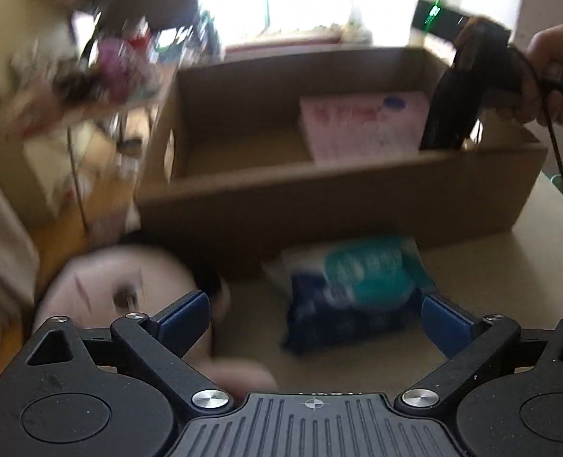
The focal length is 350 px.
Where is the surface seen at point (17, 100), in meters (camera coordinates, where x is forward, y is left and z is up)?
(0.733, 0.729, 0.334)

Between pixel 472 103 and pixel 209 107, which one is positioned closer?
pixel 472 103

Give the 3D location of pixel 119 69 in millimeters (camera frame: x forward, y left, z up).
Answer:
(756, 408, 383)

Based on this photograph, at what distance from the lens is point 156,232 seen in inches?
9.44

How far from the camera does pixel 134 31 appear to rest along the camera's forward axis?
75.9 cm

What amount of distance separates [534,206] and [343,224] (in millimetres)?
256

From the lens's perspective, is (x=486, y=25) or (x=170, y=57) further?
(x=170, y=57)

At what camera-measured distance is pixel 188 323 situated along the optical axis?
0.12 m

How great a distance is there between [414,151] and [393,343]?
9.19 inches

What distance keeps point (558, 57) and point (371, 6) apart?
1995mm

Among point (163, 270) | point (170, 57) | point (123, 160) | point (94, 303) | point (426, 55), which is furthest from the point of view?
point (123, 160)

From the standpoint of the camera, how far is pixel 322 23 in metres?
1.98

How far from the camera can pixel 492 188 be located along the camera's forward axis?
264mm

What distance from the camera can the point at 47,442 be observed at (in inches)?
1.72

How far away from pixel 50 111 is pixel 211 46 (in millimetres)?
646

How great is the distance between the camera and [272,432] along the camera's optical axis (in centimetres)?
5.5

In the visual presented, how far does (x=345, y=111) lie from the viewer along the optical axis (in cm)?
43.0

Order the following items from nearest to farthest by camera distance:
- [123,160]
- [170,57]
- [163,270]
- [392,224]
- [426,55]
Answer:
1. [163,270]
2. [392,224]
3. [426,55]
4. [170,57]
5. [123,160]

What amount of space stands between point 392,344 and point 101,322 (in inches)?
8.03

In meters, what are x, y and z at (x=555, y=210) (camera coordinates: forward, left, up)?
(0.331, -0.319, 0.018)

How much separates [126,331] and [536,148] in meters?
0.31

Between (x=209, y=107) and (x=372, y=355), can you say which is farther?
(x=209, y=107)

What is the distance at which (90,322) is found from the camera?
0.17 metres
